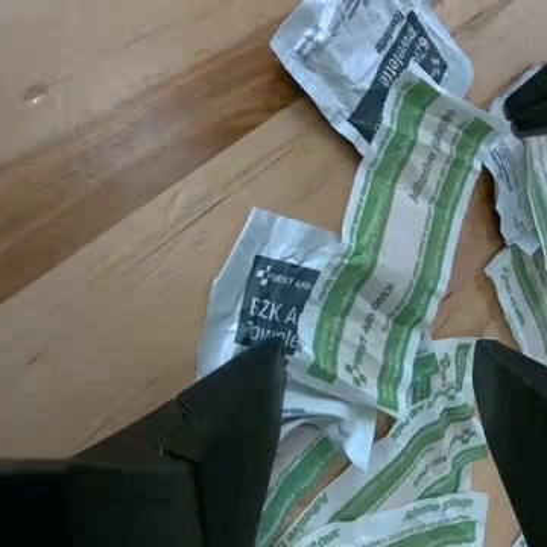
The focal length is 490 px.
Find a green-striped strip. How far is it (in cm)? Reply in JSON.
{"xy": [369, 496], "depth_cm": 13.4}
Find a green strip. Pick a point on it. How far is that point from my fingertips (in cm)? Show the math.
Where the fingertips would meet: pixel (377, 363), depth ≈ 11.0 cm
Green strip: pixel (421, 96), depth ≈ 12.8 cm
Ahead = object depth - fingertip depth = 12.8 - 11.0 = 1.8 cm
Right of the fingertips ≈ 1.3 cm
Down from the fingertips ≈ -6.6 cm
Total distance = sqrt(ahead^2 + right^2 + down^2) = sqrt(1.8^2 + 1.3^2 + (-6.6)^2) = 7.0 cm
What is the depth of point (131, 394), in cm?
9.2
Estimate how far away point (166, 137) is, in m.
0.092
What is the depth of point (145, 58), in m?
0.088
